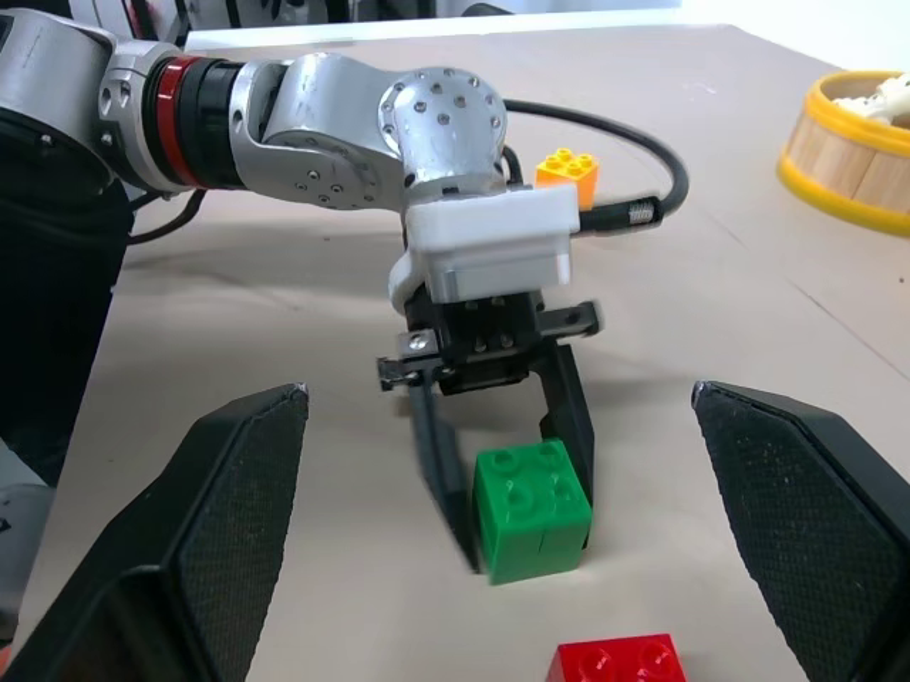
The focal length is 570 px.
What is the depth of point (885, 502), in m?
0.06
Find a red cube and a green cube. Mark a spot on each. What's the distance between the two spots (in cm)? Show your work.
Red cube: at (633, 659), depth ≈ 14.2 cm
Green cube: at (532, 507), depth ≈ 17.8 cm
Offset in the image plane ≈ 3.5 cm
Depth offset = 17.8 - 14.2 = 3.6 cm
Total distance = √(offset in the image plane² + depth offset²) = √(3.5² + 3.6²) = 5.0 cm
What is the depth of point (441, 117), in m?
0.23
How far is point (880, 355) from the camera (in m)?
0.28
